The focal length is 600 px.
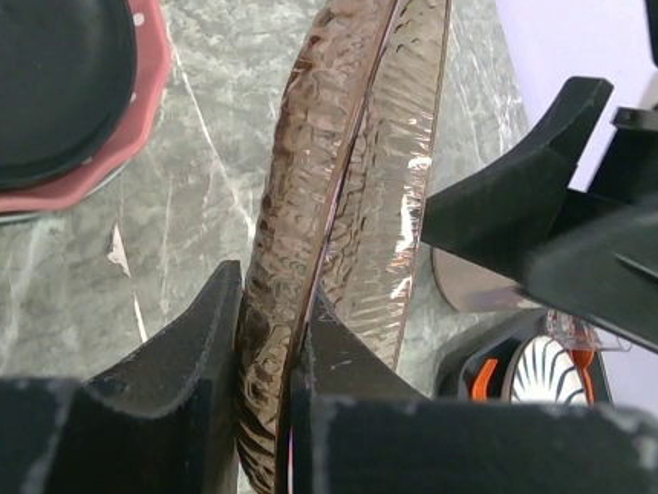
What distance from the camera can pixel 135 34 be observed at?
0.281 metres

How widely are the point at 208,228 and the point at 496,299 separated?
10.60 inches

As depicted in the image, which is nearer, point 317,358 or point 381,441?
point 381,441

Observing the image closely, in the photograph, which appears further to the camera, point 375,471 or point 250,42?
point 250,42

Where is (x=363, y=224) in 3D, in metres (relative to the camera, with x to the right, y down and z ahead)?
(0.011, -0.007, 0.191)

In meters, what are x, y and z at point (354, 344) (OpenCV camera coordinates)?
(0.004, 0.015, 0.095)

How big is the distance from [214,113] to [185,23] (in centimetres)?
5.8

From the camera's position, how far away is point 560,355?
653 mm

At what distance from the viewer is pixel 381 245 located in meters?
0.201

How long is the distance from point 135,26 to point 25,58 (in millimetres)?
64

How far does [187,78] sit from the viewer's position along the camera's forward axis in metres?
0.350

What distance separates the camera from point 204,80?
1.182 feet

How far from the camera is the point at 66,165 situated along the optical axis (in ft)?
0.801

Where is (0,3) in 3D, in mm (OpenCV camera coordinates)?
(-142, -105, 245)

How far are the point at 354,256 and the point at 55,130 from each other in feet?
0.484

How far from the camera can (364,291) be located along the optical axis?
198 mm

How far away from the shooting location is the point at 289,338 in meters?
0.097

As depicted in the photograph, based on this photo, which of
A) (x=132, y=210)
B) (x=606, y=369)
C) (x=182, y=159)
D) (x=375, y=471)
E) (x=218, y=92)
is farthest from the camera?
(x=606, y=369)

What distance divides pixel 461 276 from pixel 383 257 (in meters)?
0.318

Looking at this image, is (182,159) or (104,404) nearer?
(104,404)

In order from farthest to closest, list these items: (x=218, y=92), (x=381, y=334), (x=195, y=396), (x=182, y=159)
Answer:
(x=218, y=92)
(x=182, y=159)
(x=381, y=334)
(x=195, y=396)

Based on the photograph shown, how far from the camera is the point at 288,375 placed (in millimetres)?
82
